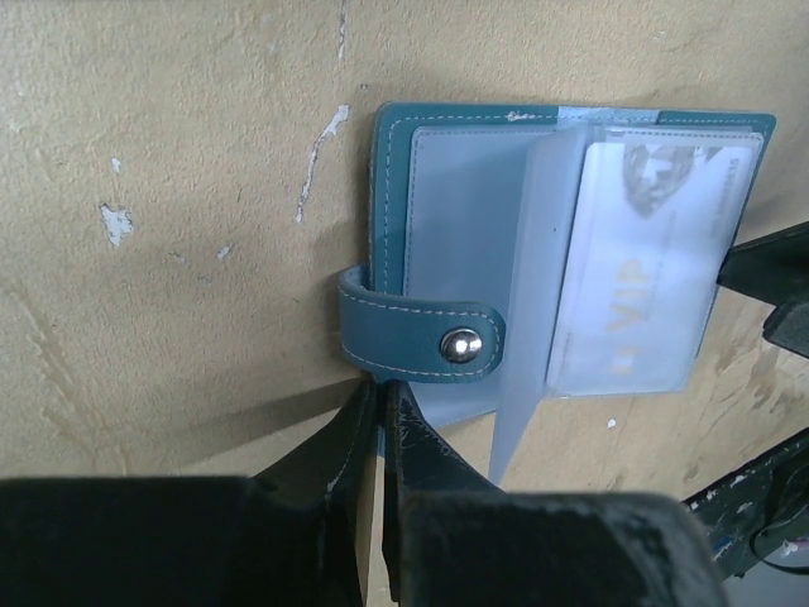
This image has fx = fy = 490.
In 'from the camera, the pale card at (638, 272) is on the ___ of the wallet', which option is incorrect, left or right? Left.
To swap the pale card at (638, 272) and the wallet, which way should someone at the camera slide the pale card at (638, 272), right or left? Left.
